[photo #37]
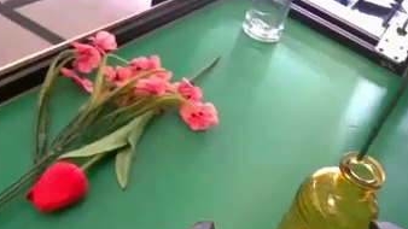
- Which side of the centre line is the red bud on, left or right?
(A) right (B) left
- (B) left
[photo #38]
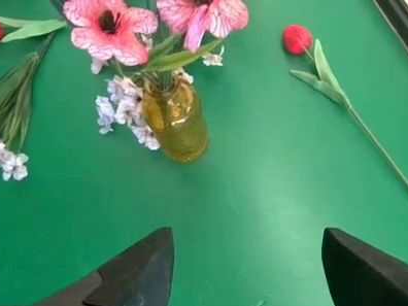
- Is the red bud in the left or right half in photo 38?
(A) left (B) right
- (B) right
